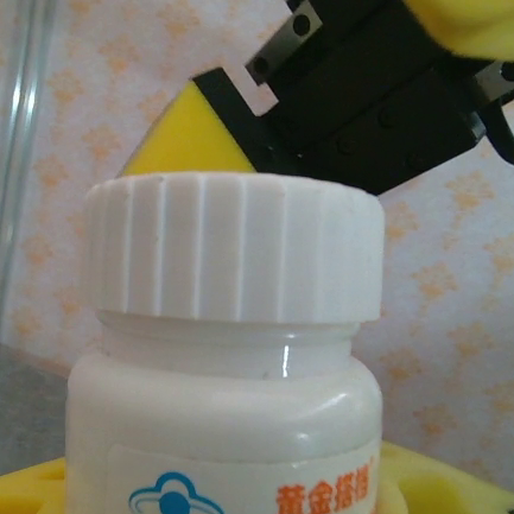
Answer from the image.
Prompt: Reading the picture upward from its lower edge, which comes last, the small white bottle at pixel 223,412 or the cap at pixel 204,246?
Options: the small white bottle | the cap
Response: the cap

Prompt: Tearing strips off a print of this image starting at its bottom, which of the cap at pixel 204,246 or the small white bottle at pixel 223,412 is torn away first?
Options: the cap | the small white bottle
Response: the small white bottle

